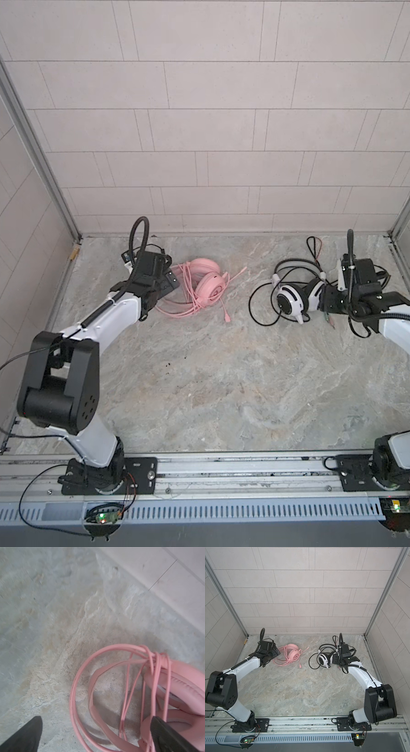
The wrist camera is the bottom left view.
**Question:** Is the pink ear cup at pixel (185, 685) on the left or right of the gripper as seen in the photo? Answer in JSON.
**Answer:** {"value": "right"}

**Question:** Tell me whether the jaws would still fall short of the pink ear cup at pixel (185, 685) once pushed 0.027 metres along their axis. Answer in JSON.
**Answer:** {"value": true}

